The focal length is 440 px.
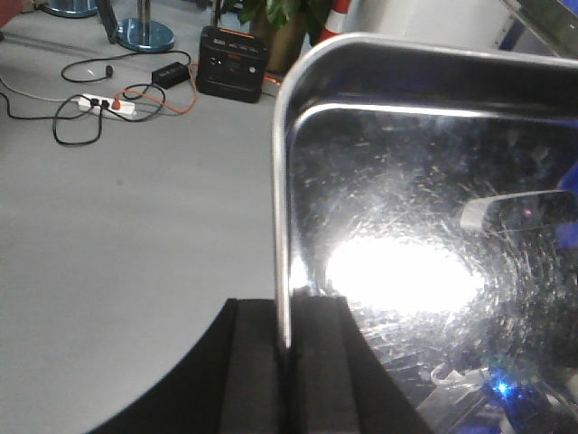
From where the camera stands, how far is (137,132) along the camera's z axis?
159.0 centimetres

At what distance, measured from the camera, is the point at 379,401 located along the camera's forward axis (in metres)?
0.08

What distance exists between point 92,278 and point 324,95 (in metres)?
1.28

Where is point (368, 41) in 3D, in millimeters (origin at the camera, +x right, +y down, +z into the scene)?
(33, -56, 159)

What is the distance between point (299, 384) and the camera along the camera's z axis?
85 mm

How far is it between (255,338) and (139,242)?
4.722 ft

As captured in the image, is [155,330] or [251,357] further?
[155,330]

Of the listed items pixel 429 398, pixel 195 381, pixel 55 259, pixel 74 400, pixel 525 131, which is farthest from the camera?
pixel 55 259

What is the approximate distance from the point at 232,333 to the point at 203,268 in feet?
4.98

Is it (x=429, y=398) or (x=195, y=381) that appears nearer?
(x=195, y=381)

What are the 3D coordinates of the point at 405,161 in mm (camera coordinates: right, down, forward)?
(55, -15, 189)

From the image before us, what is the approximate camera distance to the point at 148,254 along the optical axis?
1445 millimetres

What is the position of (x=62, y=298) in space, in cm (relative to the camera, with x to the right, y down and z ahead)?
(-57.7, 27.6, 122.8)

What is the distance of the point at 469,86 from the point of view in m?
0.19

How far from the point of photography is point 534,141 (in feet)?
0.68

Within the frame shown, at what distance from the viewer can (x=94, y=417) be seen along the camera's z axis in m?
1.30

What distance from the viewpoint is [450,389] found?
156mm

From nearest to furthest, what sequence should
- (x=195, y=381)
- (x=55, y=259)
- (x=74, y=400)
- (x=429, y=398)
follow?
(x=195, y=381)
(x=429, y=398)
(x=74, y=400)
(x=55, y=259)

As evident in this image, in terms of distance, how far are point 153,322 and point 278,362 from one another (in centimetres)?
128.5

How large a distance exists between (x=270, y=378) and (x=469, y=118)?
0.15 meters

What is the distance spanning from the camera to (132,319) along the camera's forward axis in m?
1.26

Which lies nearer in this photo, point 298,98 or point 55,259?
point 298,98

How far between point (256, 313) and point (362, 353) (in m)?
0.03
